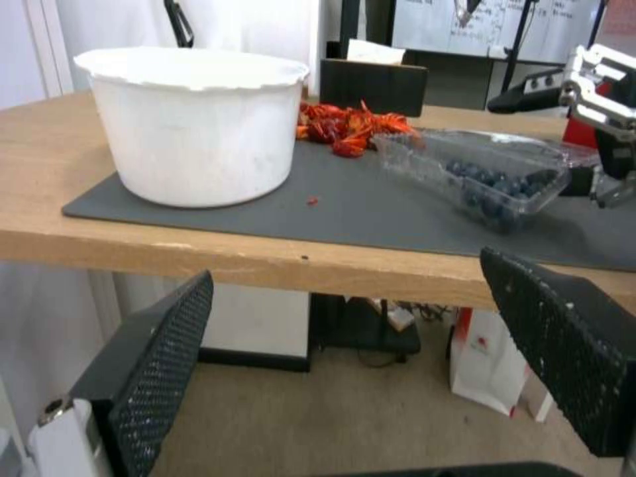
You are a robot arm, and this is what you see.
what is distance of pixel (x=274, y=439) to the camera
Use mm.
999 mm
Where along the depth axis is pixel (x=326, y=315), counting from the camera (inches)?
51 in
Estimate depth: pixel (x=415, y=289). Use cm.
26 cm
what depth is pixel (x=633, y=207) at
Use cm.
38 cm
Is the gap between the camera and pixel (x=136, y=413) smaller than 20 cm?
yes
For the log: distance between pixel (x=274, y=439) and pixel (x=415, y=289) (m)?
0.88 m
